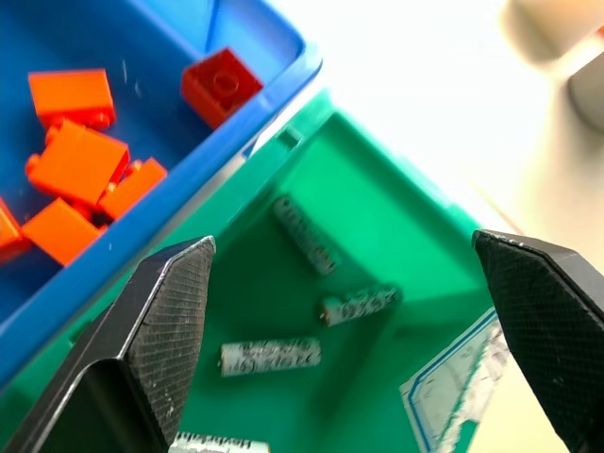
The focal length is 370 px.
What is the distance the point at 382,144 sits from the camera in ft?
0.525

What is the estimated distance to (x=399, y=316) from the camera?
0.213 meters

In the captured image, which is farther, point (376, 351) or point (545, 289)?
point (376, 351)

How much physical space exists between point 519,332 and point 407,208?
99 mm

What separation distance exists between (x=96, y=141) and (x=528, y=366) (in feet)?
0.623

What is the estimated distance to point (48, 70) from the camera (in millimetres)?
194

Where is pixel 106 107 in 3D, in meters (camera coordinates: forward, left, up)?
(0.188, 0.097, 0.061)

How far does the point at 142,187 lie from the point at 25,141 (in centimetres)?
6.4

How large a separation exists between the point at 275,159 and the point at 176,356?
87 millimetres

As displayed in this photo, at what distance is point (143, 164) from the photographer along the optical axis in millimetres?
183

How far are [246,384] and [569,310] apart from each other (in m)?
0.158

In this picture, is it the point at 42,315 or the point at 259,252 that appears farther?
the point at 259,252

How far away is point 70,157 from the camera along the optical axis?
17.2cm

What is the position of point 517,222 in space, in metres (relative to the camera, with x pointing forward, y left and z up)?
(0.296, -0.177, 0.003)

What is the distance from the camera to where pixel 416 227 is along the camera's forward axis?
0.179 m

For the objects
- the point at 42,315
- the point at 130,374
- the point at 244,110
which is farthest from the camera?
the point at 244,110

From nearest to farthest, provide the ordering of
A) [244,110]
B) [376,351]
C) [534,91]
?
[244,110] → [376,351] → [534,91]

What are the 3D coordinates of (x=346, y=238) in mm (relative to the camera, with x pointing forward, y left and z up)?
(223, -30, -7)

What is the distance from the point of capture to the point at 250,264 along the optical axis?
0.207 m

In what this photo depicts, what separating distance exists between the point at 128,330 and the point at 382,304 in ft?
0.583

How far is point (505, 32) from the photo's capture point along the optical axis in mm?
376

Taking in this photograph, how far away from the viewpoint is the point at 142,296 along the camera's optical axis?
0.210ft

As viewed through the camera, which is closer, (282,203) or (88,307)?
(88,307)
